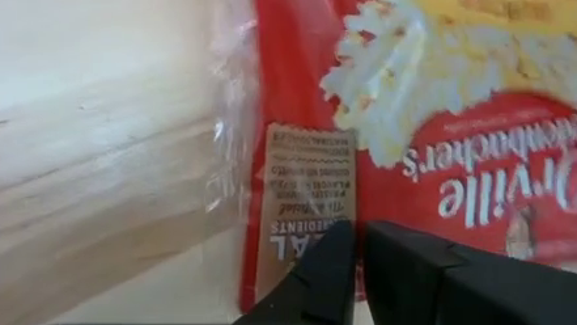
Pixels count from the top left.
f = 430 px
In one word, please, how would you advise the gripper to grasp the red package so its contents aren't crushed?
Gently
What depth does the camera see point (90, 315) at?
It's about 9.9 cm away.
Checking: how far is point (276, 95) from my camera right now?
Somewhere near 11.2 cm.
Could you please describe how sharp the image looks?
Rather blurry and soft
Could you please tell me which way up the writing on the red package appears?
Upside down
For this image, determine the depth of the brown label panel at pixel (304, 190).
That's 11.2 cm.
